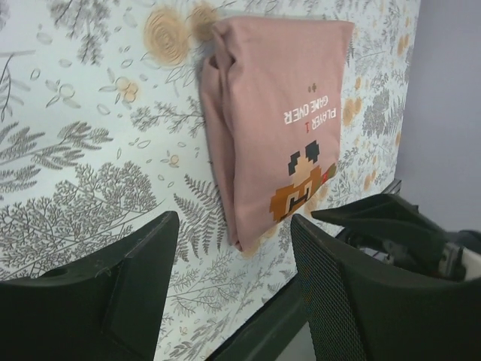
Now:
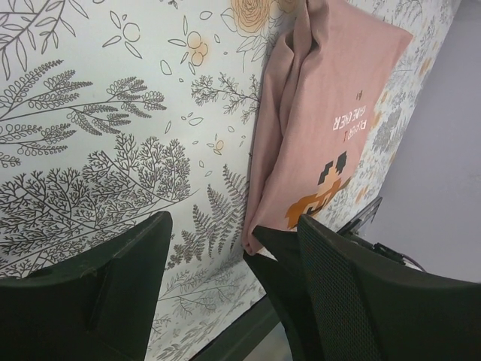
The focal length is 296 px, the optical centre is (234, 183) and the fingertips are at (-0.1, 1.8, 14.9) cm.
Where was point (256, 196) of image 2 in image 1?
[228, 197]
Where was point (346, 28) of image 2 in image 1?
[266, 37]
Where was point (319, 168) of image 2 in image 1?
[284, 161]
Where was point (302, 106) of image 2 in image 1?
[239, 110]
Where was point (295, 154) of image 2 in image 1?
[249, 153]
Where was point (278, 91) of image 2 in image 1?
[217, 104]
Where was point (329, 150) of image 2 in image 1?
[289, 143]
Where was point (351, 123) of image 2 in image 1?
[311, 114]
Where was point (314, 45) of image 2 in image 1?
[233, 59]
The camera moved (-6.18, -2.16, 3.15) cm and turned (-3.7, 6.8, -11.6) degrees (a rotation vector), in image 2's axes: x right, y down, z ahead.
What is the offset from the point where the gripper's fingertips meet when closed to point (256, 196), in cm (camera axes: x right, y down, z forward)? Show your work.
Same point in image 1: (228, 197)
Lens distortion: small
Without the rotation = (228, 197) rotated by (3.7, -6.8, 11.6) degrees = (192, 173)
Disparity in x = 192 - 256 = -64 px
Pixels from centre = 192 - 234 = -42 px
Depth = (focal length * move right - pixels from centre * move ahead) / disparity = (296 * (-6.18) - (-42) * 3.15) / (-64) = (-1829.28 - (-132.3)) / (-64) = -1696.98 / (-64) = 26.5 cm
Right of the camera = (x - centre x) * depth / focal length = (256 - 234) * 26.5 / 296 = 2.0 cm
Down from the camera = (y - centre y) * depth / focal length = (196 - 183) * 26.5 / 296 = 1.2 cm
Offset = (right, down, depth) - fingertips = (2.0, 1.2, 26.5) - (-0.1, 1.8, 14.9) = (2.1, -0.6, 11.6) cm
Between the fingers? no
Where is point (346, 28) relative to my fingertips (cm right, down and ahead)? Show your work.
Same point in image 1: (266, 37)
Lens distortion: small
Without the rotation = (266, 37) rotated by (3.7, -6.8, 11.6) degrees = (263, 21)
Disparity in x = 263 - 346 = -83 px
Pixels from centre = 263 - 234 = 29 px
Depth = (focal length * move right - pixels from centre * move ahead) / disparity = (296 * (-6.18) - 29 * 3.15) / (-83) = (-1829.28 - 91.35) / (-83) = -1920.63 / (-83) = 23.1 cm
Right of the camera = (x - centre x) * depth / focal length = (346 - 234) * 23.1 / 296 = 8.7 cm
Down from the camera = (y - centre y) * depth / focal length = (28 - 183) * 23.1 / 296 = -12.1 cm
Offset = (right, down, depth) - fingertips = (8.7, -12.1, 23.1) - (-0.1, 1.8, 14.9) = (8.8, -13.9, 8.2) cm
Between the fingers? no
